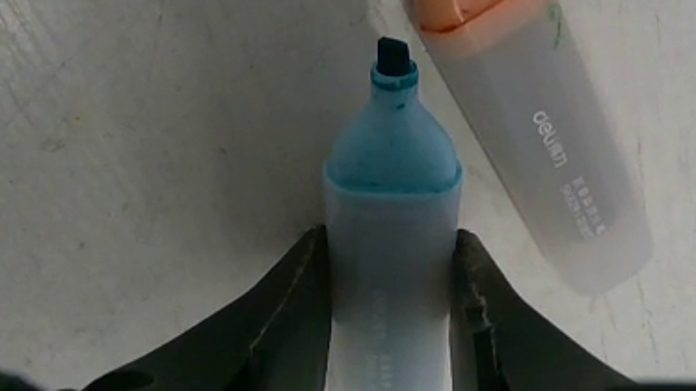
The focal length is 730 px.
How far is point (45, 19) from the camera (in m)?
0.112
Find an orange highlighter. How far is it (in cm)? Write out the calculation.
Pixel: (490, 23)
Edge pixels: (454, 95), (574, 45)
Size in pixels = √((574 − 454)² + (95 − 45)²) = 130 px
True size ≈ 2.3 cm
Distance = focal length × true size ÷ size in pixels = 730 × 2.3 ÷ 130 = 12.9 cm
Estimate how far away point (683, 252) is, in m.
0.186
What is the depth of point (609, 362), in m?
0.202
